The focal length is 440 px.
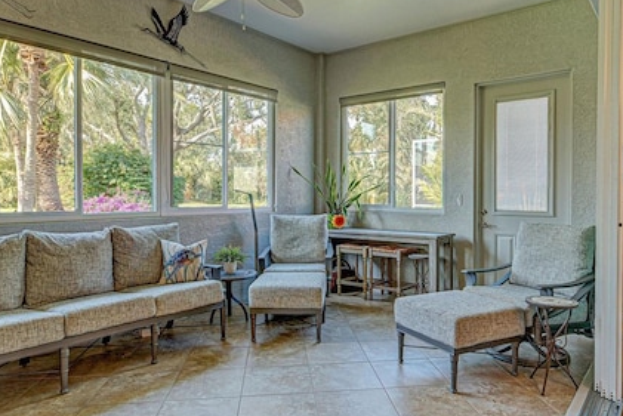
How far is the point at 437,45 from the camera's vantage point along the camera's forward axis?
485 centimetres

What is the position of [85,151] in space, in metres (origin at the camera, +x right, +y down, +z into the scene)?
(-1.84, -0.45, 3.67)

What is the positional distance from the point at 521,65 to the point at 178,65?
3.29 metres

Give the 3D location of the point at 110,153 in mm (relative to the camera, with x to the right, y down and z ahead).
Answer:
(-1707, -459, 3827)

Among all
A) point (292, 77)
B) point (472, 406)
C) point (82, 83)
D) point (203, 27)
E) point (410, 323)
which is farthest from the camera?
point (292, 77)

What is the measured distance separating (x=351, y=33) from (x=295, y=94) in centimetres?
97

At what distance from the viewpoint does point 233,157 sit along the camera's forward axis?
15.9ft

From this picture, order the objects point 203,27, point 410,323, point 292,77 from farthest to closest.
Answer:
point 292,77 → point 203,27 → point 410,323

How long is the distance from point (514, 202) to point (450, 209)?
0.64m

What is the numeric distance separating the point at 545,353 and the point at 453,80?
3.10 metres

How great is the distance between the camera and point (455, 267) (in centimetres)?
467

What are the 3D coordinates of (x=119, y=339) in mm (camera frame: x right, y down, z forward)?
(-1563, 1080, 3574)

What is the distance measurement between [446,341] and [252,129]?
3.37 m

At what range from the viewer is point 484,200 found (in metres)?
4.61

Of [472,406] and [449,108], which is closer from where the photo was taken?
[472,406]

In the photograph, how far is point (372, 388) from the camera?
2.56m

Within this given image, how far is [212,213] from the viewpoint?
14.9 ft

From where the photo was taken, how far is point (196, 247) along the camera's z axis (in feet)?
12.0

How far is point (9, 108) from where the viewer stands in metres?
3.24

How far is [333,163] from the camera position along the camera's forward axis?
5691 mm

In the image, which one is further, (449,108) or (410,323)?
(449,108)

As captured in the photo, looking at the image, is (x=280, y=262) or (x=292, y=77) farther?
(x=292, y=77)

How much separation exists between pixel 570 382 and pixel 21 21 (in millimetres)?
4364
